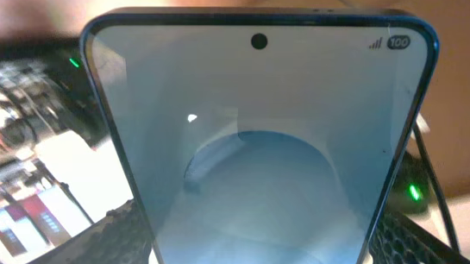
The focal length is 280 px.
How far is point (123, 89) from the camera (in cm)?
6.0
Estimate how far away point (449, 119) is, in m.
0.770
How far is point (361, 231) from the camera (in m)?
0.085
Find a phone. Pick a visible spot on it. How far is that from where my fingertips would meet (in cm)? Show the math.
Where the fingertips would meet: at (263, 216), depth ≈ 9.5 cm
Phone: at (260, 99), depth ≈ 6.2 cm
Forward = object depth − fingertip depth = 6.2 − 9.5 = -3.3 cm
Right of the fingertips ≈ 0.0 cm
Down from the fingertips ≈ -3.8 cm
Straight-line distance = √(forward² + right² + down²) = √((-3.3)² + 0.0² + (-3.8)²) = 5.0 cm
